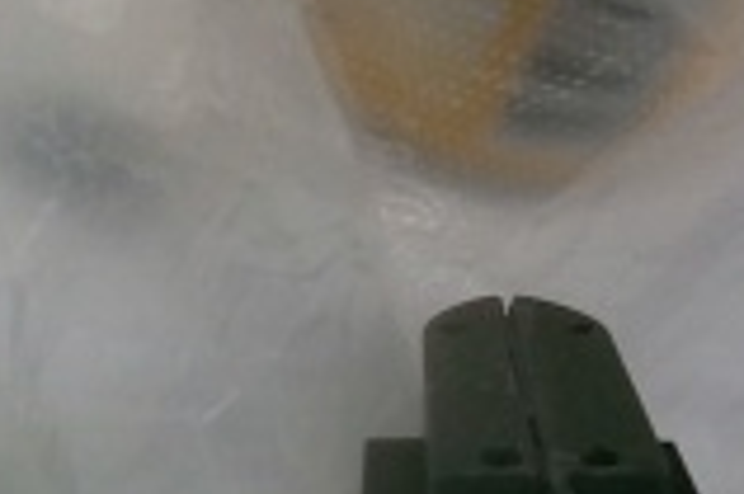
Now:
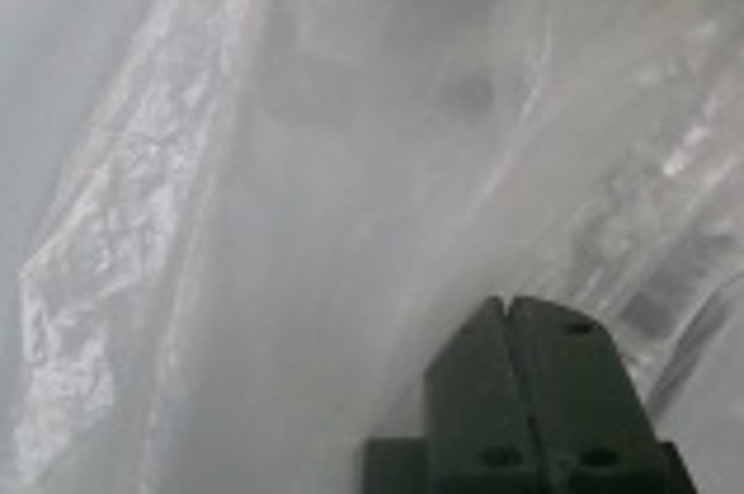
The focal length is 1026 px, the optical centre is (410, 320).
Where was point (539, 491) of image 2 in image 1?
on the gripper
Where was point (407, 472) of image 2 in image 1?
on the gripper
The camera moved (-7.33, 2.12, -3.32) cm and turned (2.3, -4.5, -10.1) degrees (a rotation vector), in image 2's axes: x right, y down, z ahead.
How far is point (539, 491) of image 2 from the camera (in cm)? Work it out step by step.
Same point in image 1: it moves with the camera, so can't triangulate
Depth ≈ 7.9 cm
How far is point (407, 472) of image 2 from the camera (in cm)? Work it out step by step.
Same point in image 1: it moves with the camera, so can't triangulate
Depth ≈ 8.6 cm
